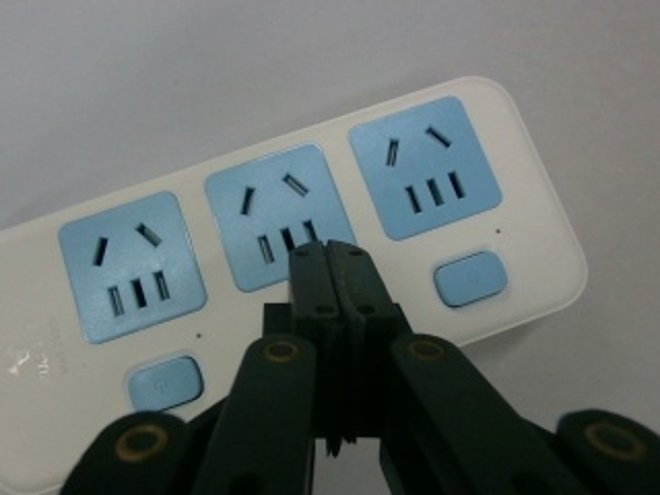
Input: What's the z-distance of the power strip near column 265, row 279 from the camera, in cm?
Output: The range from the camera to the power strip near column 265, row 279 is 11.7 cm.
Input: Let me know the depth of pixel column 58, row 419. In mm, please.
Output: Measured from the camera, pixel column 58, row 419 is 108 mm away.
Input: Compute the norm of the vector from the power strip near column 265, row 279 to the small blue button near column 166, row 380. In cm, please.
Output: The vector from the power strip near column 265, row 279 to the small blue button near column 166, row 380 has a length of 3.6 cm.
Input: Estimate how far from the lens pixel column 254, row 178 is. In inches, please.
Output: The depth of pixel column 254, row 178 is 4.8 in.
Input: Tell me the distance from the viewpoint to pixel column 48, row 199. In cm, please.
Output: The distance from the camera to pixel column 48, row 199 is 14.5 cm.
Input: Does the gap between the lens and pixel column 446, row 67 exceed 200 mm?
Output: No.
